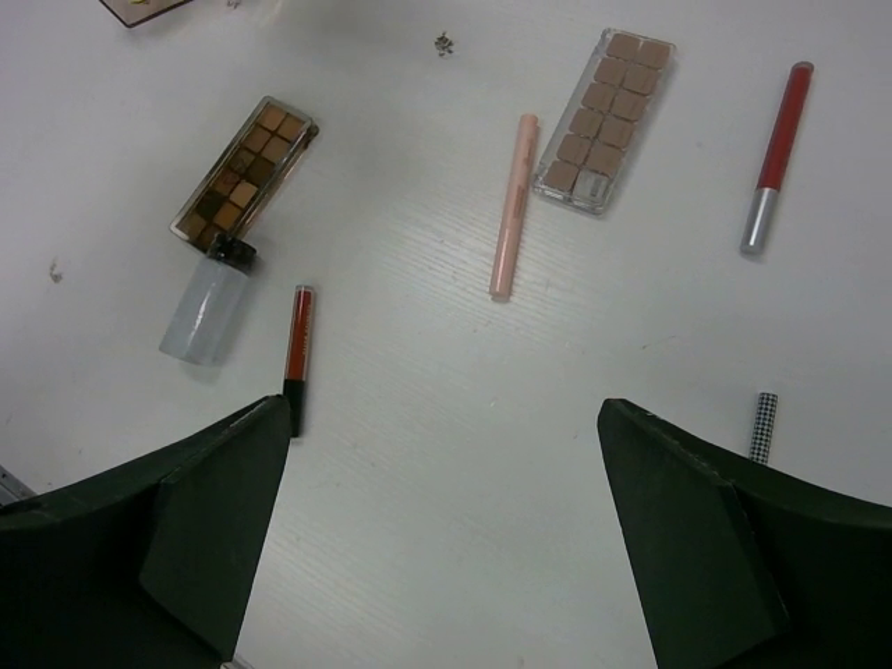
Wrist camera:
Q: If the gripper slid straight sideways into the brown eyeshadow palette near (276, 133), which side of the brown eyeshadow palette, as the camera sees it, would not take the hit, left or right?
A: Left.
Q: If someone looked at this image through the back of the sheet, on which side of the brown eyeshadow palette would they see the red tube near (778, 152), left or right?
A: Left.
